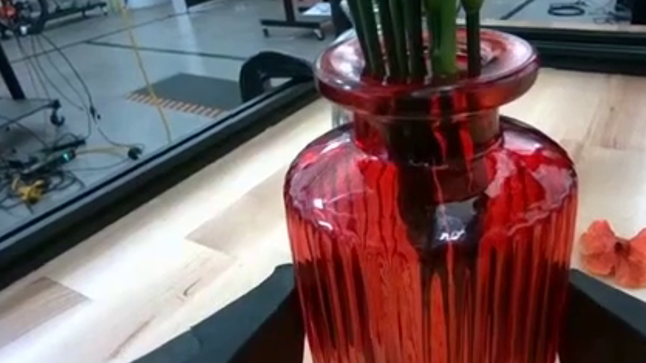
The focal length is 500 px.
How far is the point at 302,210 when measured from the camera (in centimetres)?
8.5

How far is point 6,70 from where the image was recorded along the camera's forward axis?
10.231 feet

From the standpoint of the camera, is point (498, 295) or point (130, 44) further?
point (130, 44)

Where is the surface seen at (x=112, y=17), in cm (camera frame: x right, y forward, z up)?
(-210.6, 539.5, 165.0)

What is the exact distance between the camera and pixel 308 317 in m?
0.095

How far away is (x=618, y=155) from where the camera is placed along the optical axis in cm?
29.7

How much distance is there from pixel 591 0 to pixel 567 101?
12.493 ft

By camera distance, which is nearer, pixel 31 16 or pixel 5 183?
pixel 5 183

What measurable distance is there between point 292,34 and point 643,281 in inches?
165.88

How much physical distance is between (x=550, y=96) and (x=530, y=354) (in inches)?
14.01

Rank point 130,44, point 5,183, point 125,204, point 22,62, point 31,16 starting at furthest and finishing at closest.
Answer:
point 130,44 → point 22,62 → point 31,16 → point 5,183 → point 125,204

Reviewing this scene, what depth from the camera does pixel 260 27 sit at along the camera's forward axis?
4.627 meters

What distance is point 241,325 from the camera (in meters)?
0.078

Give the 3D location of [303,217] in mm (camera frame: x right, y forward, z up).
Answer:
(-3, 84, -6)

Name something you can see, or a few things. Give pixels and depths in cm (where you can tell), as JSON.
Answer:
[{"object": "red ribbed glass vase", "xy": [430, 274]}, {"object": "shoulder", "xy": [336, 181], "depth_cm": 8.4}, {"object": "loose orange-red bloom", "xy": [620, 249], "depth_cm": 20.9}]

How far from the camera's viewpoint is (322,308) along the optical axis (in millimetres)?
89

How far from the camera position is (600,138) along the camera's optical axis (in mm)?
321

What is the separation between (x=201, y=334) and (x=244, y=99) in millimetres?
414
